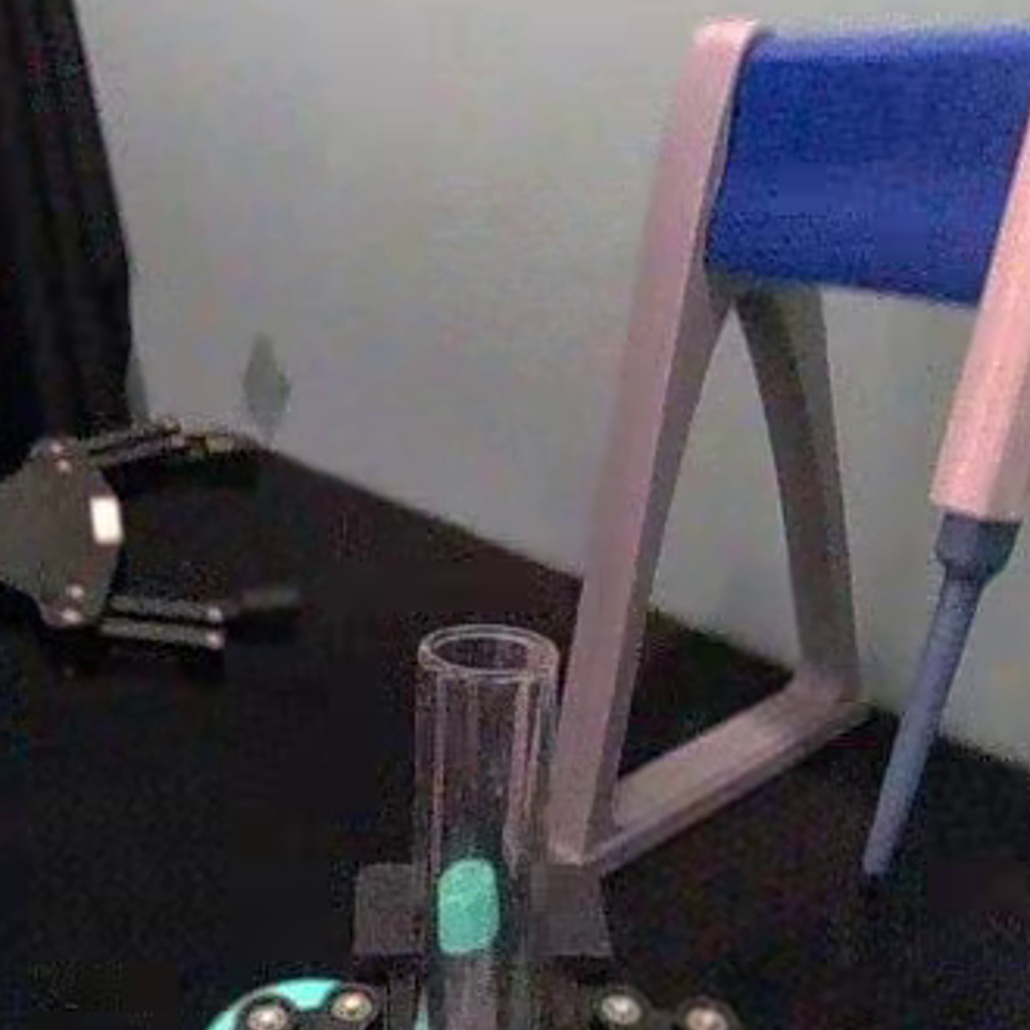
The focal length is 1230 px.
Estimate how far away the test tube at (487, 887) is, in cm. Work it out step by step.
Real size ≈ 1.4 cm
Opposite edges: (419, 885), (537, 890)
Size in the image = √((537 - 419)² + (890 - 885)²) = 118 px
Distance from the camera = focal length × real size / size in the image = 1230 × 1.4 / 118 = 14.6 cm
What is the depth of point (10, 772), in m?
0.493
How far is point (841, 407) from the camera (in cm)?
48.8
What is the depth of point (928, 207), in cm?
31.2
